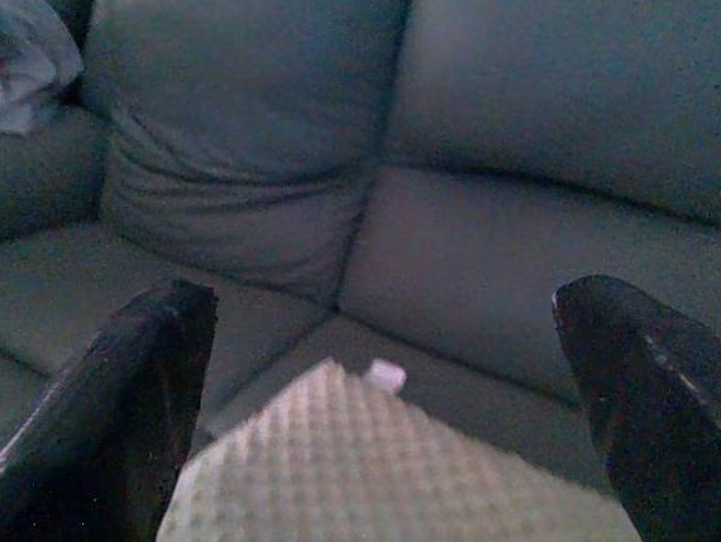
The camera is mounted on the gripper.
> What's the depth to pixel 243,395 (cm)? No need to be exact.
Approximately 60 centimeters.
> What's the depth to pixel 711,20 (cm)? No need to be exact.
Approximately 51 centimeters.
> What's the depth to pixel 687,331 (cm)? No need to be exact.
Approximately 7 centimeters.
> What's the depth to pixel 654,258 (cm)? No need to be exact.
Approximately 59 centimeters.
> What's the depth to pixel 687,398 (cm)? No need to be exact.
Approximately 6 centimeters.
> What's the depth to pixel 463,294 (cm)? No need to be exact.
Approximately 67 centimeters.
